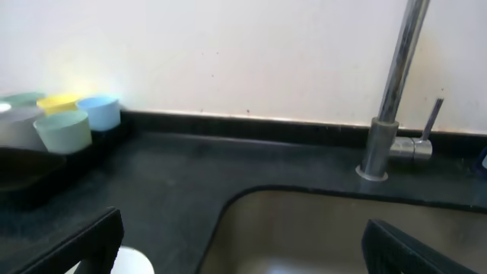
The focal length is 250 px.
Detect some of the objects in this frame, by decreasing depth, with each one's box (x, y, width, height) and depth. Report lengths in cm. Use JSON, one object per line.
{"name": "light green cup", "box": [0, 92, 46, 15], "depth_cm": 53.4}
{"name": "yellow cup", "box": [37, 94, 44, 21], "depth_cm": 51.0}
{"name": "blue cup", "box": [76, 97, 44, 35], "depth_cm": 47.4}
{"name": "gray cup", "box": [0, 107, 46, 44], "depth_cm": 41.5}
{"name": "metal sink", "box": [199, 191, 288, 83], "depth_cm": 41.2}
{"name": "black tray", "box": [0, 121, 132, 88], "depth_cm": 40.8}
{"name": "light green cup", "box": [33, 110, 59, 45], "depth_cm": 39.2}
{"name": "silver faucet", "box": [356, 0, 87, 181], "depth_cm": 36.6}

